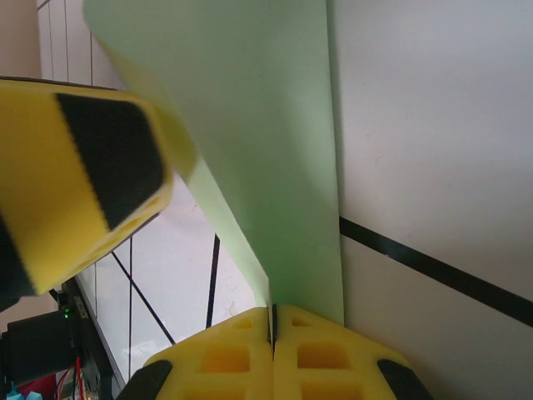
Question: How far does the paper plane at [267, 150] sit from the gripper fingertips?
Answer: 0.050m

